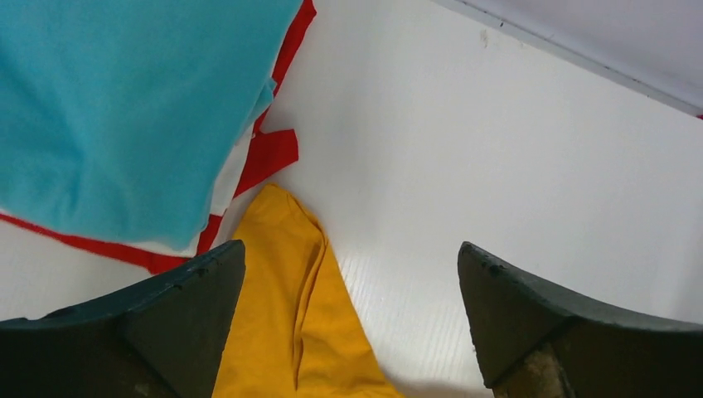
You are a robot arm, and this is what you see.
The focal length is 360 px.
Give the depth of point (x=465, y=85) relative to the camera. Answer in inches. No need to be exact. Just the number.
11
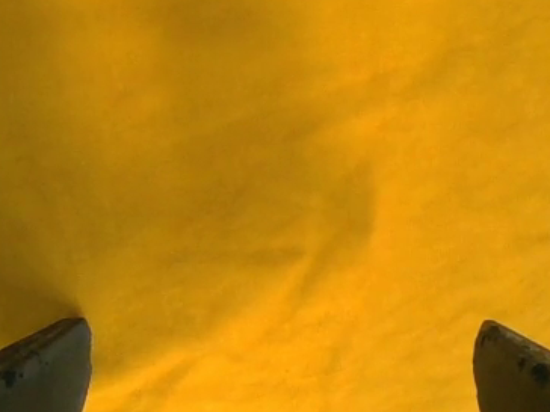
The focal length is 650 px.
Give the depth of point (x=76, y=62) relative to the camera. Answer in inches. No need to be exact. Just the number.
5
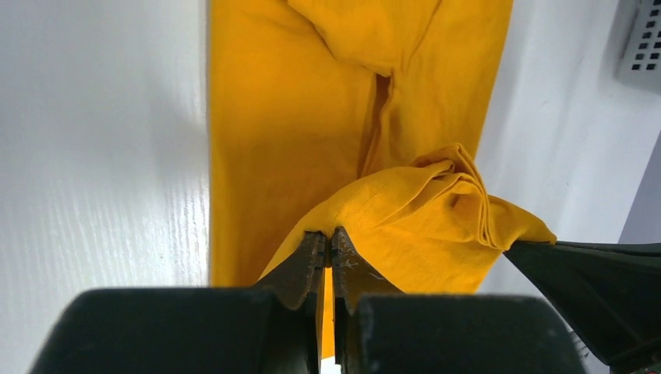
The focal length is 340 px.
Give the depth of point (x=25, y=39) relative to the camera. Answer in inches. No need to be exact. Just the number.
5
